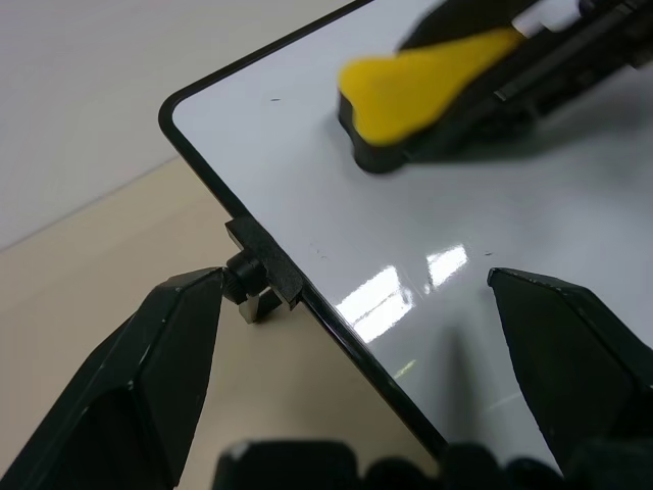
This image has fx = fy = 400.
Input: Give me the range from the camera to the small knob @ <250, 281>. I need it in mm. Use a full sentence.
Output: Measured from the camera, the small knob @ <250, 281> is 114 mm away.
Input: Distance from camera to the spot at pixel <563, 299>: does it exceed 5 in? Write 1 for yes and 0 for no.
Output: 0
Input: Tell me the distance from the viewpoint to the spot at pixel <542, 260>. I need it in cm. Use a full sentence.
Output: The spot at pixel <542, 260> lies at roughly 12 cm from the camera.
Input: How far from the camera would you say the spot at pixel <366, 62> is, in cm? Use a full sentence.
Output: The spot at pixel <366, 62> lies at roughly 13 cm from the camera.
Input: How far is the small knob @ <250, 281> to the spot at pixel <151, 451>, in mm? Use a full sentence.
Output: Taking depth into account, the small knob @ <250, 281> and the spot at pixel <151, 451> are 54 mm apart.
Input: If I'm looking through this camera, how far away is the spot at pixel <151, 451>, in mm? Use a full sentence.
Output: The estimated depth of the spot at pixel <151, 451> from the camera is 66 mm.
